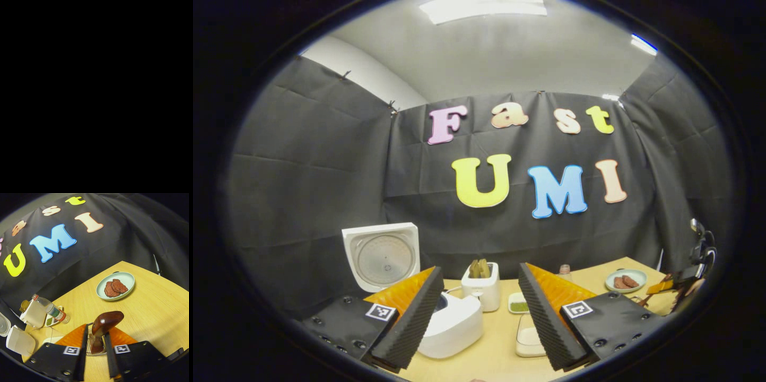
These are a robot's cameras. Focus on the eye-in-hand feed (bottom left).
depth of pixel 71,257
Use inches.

25.8

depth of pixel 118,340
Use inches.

3.3

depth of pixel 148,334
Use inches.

6.5

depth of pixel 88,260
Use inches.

26.7

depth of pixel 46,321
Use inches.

18.5

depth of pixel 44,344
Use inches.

2.4

